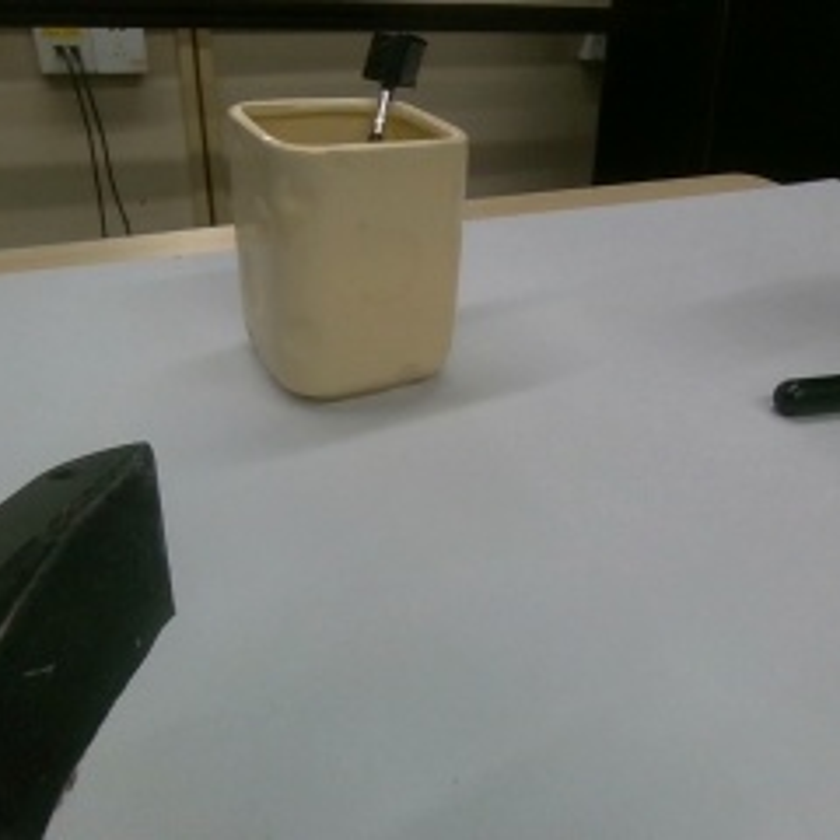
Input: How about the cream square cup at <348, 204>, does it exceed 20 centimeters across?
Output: no
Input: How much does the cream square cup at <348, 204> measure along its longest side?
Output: 13.3 centimeters
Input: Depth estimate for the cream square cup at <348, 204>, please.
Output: 28.0 centimeters
